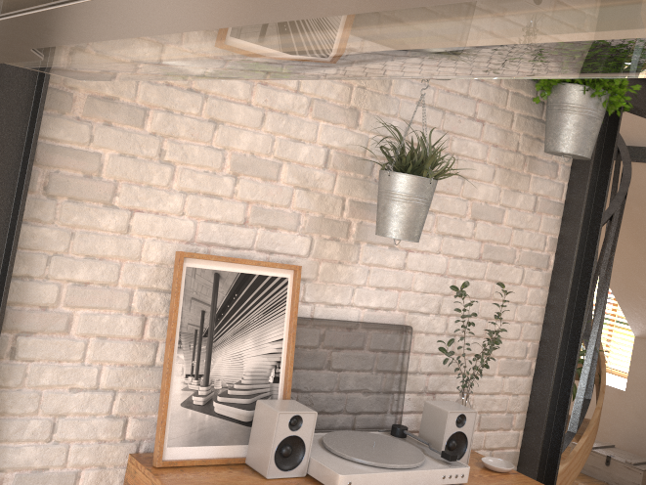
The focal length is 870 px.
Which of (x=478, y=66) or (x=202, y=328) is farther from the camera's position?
(x=202, y=328)

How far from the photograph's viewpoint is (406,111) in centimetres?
289

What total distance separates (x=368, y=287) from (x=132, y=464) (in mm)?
933

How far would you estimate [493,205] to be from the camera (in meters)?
3.18

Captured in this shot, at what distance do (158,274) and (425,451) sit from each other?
3.37 ft

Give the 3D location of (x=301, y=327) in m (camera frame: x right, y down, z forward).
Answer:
(-0.07, 0.26, 2.76)

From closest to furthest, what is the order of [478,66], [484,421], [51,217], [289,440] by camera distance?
[478,66] < [51,217] < [289,440] < [484,421]

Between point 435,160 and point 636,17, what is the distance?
7.94ft

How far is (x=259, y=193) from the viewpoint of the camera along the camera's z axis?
261cm

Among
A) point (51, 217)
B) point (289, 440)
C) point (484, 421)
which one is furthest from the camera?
point (484, 421)

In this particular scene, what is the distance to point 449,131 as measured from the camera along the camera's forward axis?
8.98 feet

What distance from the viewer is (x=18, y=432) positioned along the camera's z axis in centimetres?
232

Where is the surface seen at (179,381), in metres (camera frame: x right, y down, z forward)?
(-0.40, 0.38, 2.45)

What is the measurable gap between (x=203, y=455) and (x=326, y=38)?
2253mm

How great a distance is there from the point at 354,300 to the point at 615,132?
4.39ft

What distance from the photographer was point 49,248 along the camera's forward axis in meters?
2.29

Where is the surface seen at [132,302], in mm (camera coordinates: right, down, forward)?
(-525, 164, 2443)

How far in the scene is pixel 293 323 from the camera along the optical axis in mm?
2651

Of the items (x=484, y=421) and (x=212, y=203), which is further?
(x=484, y=421)

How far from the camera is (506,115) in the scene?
10.3ft

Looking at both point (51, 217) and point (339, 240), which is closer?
point (51, 217)

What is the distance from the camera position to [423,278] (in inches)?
120

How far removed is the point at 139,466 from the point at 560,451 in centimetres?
179
